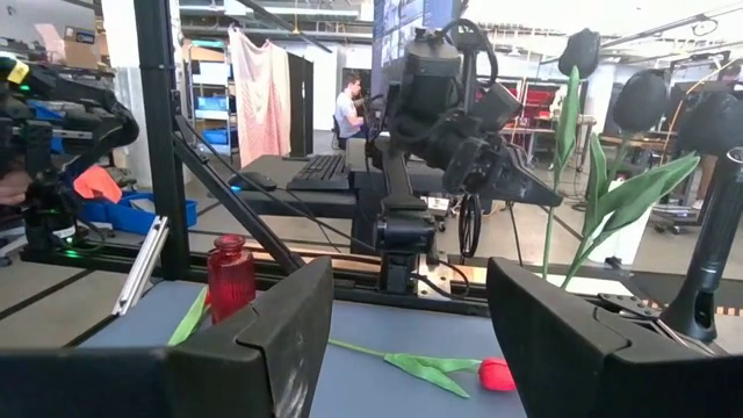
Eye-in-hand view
Sliding the black tulip near (643, 94) straight sideways in the image until it meets the red vase near (230, 257), which direction would it travel: right or left? left
If a sheet slid horizontally across the camera's lens and covered the black tulip near (643, 94) before the leaf near (422, 367), which side did it come in from, right or left? right
With two side-by-side cameras at this spot, which would have the bigger pixel offset between views: the flower near (496, 379) or the black tulip near (643, 94)? the black tulip
If the leaf near (422, 367) and the red vase near (230, 257) were accidentally swapped, on which side of the red vase near (230, 257) would the leaf near (422, 367) then be, left or right? left
